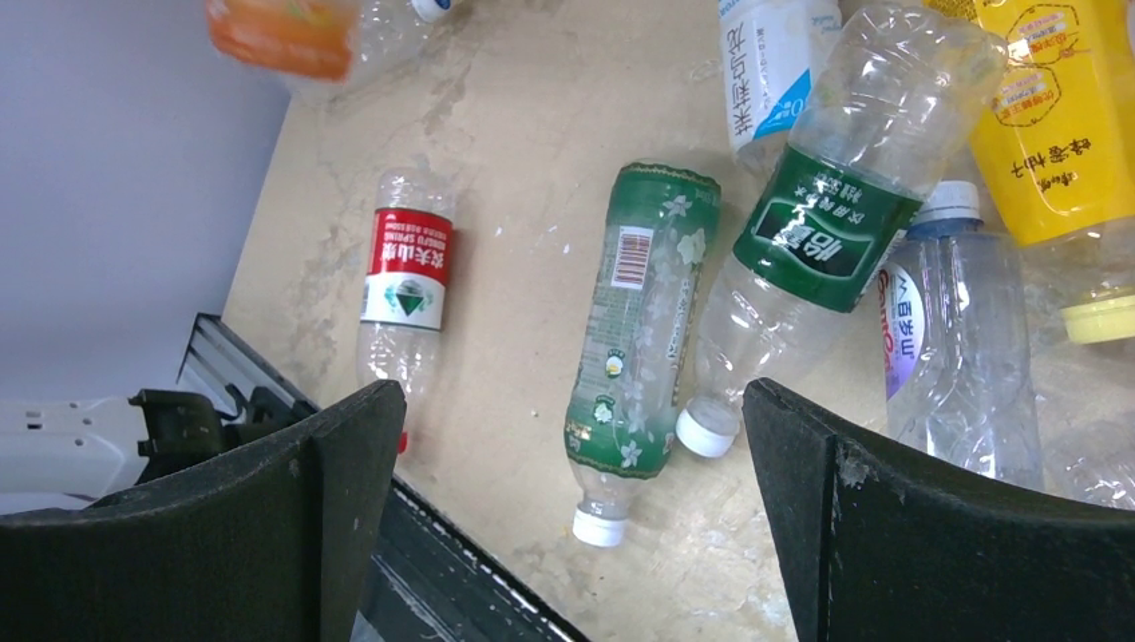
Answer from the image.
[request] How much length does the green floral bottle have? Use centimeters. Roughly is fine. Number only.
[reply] 21
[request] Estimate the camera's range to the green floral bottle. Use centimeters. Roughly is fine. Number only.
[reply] 31
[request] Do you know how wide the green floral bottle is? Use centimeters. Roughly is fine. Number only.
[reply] 6
